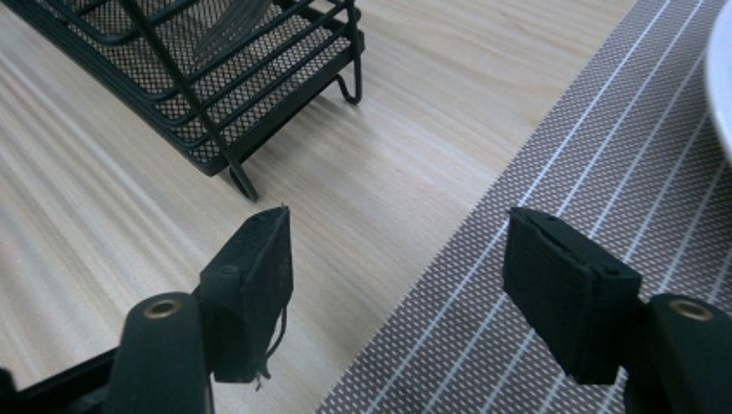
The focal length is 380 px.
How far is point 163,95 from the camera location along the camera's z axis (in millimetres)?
99

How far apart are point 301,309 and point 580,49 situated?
174mm

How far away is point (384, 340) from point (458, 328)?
2.4cm

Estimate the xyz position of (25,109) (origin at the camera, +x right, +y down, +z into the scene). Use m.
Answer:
(-0.167, -0.048, 0.183)

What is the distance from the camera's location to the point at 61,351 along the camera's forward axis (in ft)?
0.413

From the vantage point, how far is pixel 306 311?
0.417 feet

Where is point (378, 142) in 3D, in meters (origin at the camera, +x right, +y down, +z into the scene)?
(0.006, -0.027, 0.159)

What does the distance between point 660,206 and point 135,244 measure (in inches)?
7.74

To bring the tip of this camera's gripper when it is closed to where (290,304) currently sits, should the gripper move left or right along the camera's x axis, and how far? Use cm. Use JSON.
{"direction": "left", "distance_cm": 3.4}

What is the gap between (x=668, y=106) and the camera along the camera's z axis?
0.516 feet

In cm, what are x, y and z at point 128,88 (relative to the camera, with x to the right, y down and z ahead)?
(-6.9, -3.4, 10.9)

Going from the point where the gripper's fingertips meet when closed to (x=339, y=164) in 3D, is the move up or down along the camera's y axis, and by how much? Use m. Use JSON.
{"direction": "up", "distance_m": 0.024}

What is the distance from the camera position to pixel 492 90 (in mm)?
168

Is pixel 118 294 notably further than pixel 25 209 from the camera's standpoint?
No

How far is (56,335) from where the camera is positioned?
0.128 meters

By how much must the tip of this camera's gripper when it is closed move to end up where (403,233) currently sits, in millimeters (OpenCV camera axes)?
(5, 3, 26)

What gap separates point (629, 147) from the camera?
14.9cm

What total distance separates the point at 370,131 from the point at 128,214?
0.104m

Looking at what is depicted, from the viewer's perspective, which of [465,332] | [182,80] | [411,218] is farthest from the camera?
[411,218]

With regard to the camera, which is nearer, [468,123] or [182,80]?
[182,80]

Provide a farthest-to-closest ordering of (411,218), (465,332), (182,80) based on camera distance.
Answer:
1. (411,218)
2. (465,332)
3. (182,80)

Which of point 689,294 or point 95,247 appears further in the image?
point 95,247

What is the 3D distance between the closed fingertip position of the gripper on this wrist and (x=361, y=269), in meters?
0.027

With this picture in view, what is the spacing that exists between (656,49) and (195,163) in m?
0.206

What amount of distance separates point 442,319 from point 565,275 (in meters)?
0.058

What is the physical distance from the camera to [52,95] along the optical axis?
187mm

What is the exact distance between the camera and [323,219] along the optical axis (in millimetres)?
143
